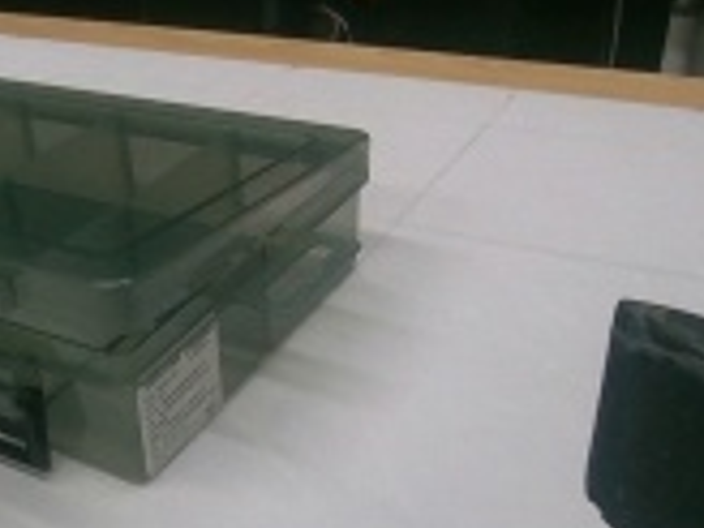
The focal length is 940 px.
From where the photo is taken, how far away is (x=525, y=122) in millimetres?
435

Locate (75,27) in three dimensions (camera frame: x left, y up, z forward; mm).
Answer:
(200, 170, 662)

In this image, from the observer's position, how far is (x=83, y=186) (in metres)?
0.330

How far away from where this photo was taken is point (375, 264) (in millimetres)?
327

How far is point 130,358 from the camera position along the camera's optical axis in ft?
0.691

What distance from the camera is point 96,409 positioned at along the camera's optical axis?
0.719 ft

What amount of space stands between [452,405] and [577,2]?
1432 mm

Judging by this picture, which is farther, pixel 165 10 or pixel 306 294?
pixel 165 10

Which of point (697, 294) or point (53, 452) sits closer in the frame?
point (53, 452)

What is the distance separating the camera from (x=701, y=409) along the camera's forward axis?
0.088 metres

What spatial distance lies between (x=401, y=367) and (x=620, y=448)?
0.176 m

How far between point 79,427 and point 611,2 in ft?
4.983

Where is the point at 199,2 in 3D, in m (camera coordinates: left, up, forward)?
(0.248, 0.419, 1.511)

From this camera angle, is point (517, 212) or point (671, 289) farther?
point (517, 212)

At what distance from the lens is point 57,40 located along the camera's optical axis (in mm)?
575

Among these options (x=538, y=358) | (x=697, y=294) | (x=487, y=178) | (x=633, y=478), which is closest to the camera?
(x=633, y=478)

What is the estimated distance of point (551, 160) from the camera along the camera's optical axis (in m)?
0.401

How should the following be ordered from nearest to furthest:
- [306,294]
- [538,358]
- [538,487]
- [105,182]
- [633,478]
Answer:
[633,478] → [538,487] → [306,294] → [538,358] → [105,182]

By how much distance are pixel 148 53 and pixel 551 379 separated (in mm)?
362

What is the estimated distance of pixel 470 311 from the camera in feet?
0.985

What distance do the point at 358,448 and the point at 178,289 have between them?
0.208 ft

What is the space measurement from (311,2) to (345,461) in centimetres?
144.1

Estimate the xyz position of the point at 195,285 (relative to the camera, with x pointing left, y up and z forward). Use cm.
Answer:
(3.9, -0.5, 22.9)
